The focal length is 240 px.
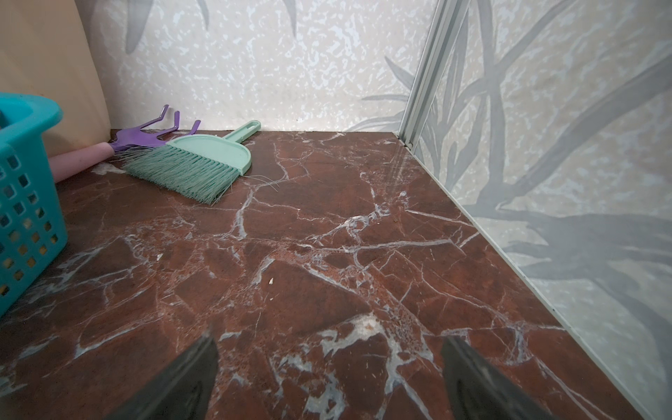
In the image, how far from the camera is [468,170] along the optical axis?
38.1cm

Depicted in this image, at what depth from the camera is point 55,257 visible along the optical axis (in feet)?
0.65

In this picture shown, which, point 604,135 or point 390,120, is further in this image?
point 390,120

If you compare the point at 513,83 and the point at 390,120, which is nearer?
the point at 513,83

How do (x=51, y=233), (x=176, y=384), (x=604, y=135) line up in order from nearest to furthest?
1. (x=176, y=384)
2. (x=51, y=233)
3. (x=604, y=135)

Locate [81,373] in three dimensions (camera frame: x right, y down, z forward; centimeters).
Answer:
(-15.5, 9.5, 14.7)

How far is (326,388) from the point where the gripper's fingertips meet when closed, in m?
0.09

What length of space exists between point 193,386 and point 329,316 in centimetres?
12.4

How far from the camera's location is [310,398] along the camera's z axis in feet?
0.50

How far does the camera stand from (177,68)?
36.2cm

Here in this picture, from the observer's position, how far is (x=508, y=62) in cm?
30.6

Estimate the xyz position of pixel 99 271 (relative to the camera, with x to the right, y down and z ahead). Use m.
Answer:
(-0.191, 0.047, 0.195)

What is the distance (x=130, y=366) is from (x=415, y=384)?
0.626 ft

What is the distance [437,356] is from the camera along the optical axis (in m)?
0.18

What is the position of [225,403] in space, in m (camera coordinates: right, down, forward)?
(-0.063, 0.110, 0.145)

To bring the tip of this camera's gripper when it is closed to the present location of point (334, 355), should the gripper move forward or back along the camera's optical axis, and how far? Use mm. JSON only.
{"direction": "forward", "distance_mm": 76}

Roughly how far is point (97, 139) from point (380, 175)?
37.6 centimetres

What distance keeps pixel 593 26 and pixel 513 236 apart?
0.22m

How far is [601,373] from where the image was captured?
18.5 centimetres

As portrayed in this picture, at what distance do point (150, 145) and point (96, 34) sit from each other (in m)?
0.16

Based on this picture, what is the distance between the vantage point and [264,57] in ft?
1.28

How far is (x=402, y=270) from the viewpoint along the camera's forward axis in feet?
0.77

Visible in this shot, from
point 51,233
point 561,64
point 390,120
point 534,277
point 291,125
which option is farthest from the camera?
point 390,120

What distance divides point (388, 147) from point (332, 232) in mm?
234

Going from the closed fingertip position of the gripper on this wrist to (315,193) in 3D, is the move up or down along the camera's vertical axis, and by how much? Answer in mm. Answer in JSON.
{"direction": "up", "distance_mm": 72}

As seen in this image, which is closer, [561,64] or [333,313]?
[333,313]

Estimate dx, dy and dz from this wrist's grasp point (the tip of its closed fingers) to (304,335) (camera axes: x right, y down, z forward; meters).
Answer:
(-0.019, 0.037, 0.083)
